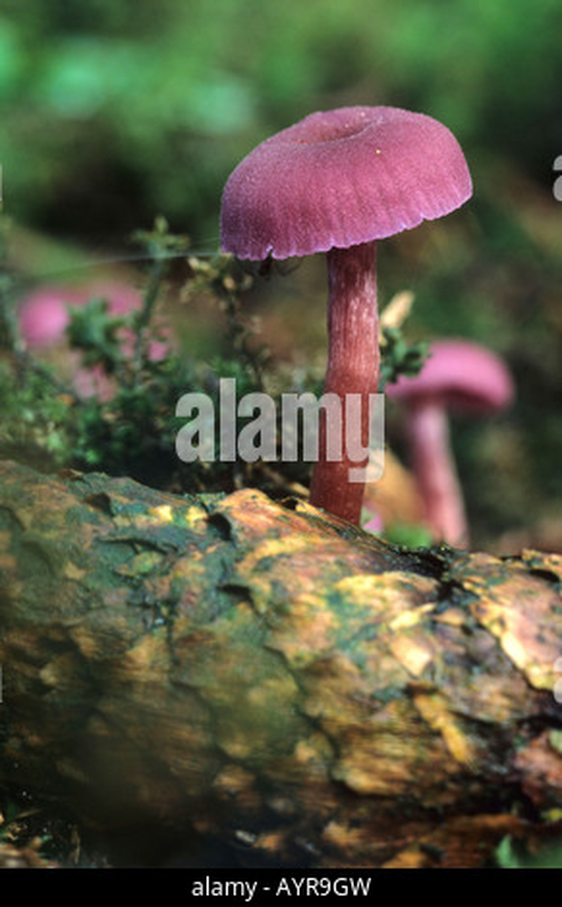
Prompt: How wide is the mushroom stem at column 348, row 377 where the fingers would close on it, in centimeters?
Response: 0.6 cm

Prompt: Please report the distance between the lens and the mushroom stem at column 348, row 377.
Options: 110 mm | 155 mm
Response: 155 mm

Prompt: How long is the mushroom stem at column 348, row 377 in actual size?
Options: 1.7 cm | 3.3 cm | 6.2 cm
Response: 3.3 cm

